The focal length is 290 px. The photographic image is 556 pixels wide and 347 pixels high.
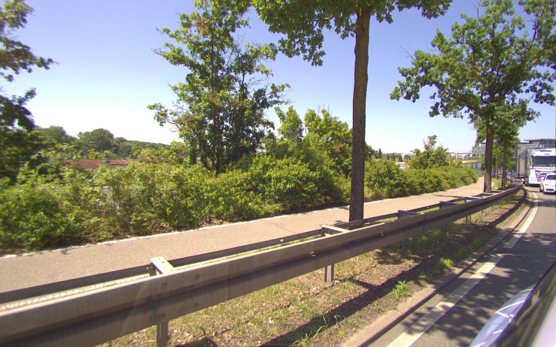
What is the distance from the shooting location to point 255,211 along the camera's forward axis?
23.8 feet

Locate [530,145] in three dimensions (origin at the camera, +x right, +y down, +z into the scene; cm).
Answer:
(2842, -260, 3192)

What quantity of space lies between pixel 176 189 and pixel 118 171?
1132 mm

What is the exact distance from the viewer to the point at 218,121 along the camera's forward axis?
921 cm

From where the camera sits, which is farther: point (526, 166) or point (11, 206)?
point (526, 166)

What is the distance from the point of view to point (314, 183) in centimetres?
898

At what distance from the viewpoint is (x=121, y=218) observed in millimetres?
5483

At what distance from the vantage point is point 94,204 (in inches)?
205

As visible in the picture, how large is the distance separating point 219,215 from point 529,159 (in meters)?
39.1

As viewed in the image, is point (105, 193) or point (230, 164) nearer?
point (105, 193)

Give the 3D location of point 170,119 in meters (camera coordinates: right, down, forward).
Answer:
(-2.70, -1.27, 7.46)

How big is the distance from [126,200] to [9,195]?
167 centimetres

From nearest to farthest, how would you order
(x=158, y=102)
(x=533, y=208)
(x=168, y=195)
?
(x=168, y=195)
(x=158, y=102)
(x=533, y=208)

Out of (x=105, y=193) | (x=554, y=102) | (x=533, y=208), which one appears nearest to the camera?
(x=105, y=193)

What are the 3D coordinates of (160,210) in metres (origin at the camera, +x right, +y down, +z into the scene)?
(-2.45, 0.84, 6.22)

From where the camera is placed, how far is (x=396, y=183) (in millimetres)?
13519

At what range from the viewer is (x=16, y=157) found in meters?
10.7

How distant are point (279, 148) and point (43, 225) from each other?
789cm

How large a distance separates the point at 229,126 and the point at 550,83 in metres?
14.9

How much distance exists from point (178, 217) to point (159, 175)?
38.2 inches

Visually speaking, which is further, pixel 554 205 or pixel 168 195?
pixel 554 205

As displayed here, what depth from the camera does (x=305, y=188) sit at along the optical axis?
8.64 m

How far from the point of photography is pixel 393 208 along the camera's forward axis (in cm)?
941
